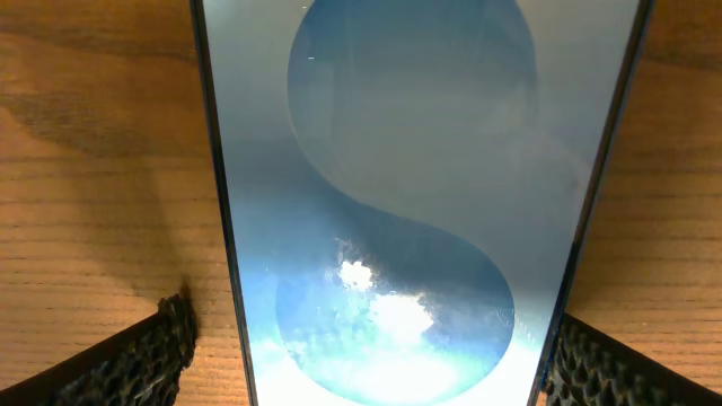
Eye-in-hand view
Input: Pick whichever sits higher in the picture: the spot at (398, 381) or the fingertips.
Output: the fingertips
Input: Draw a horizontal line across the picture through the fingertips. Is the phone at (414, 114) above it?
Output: yes
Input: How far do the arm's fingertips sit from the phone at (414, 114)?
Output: 5.8 cm
